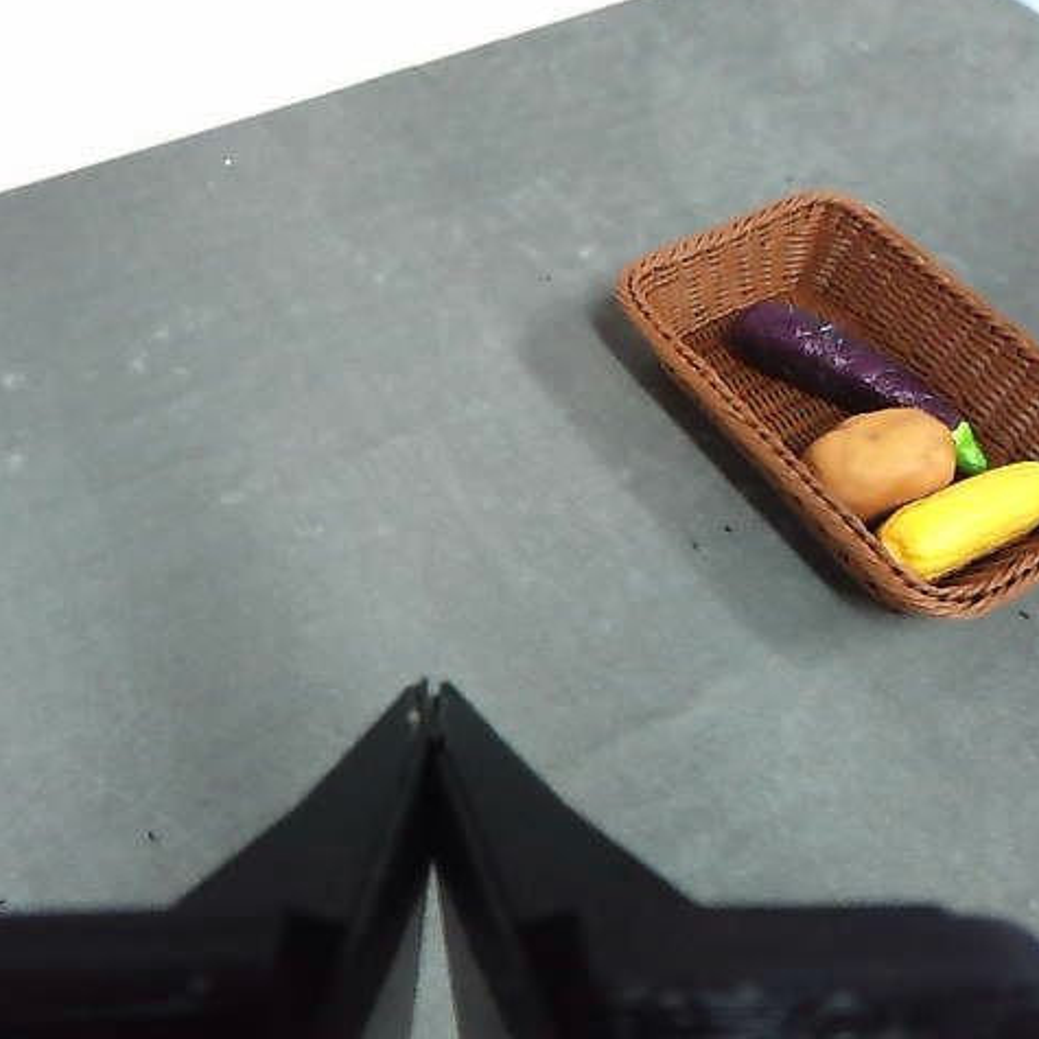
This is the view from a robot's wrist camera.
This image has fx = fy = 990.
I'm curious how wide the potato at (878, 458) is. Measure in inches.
3.0in
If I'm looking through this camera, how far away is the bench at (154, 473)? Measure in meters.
I'd estimate 0.615m.
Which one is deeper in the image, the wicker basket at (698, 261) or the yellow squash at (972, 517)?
The wicker basket, I'd say.
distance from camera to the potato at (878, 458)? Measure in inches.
The camera is 21.5in from the potato at (878, 458).
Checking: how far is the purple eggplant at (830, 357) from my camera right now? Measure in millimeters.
About 608mm from the camera.
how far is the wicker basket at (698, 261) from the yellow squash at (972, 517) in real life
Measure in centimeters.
Somewhere around 22.9cm.
